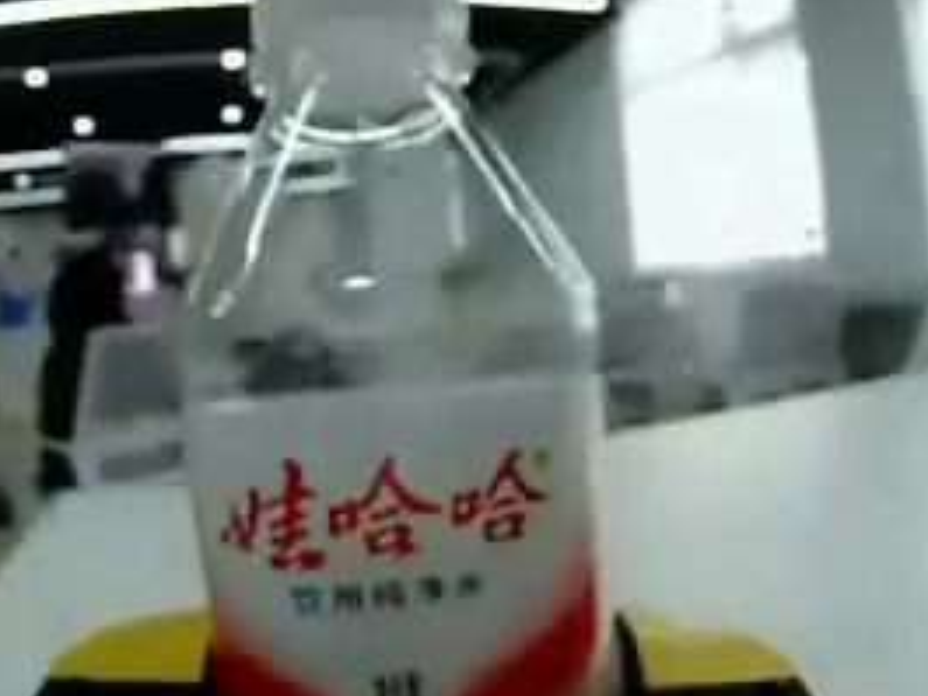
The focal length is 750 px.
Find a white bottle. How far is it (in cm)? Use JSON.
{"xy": [390, 351], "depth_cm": 7.9}
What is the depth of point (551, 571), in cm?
7.7
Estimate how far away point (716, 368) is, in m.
2.41
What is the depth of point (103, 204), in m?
2.92
